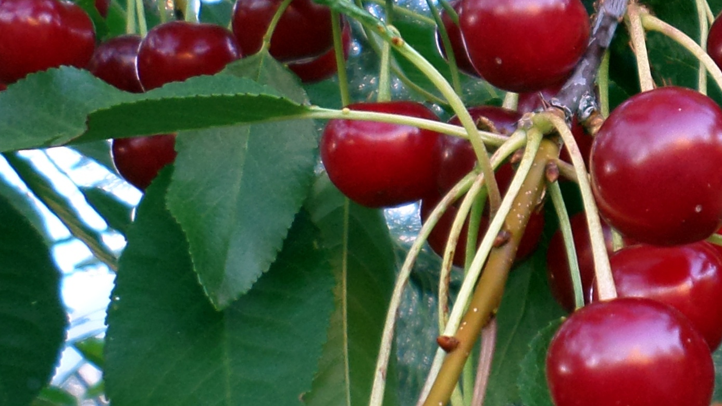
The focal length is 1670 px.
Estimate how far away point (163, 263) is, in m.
0.282
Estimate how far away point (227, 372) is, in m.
0.270
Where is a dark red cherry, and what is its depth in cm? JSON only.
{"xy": [630, 376], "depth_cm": 20.4}
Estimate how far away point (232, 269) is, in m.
0.266
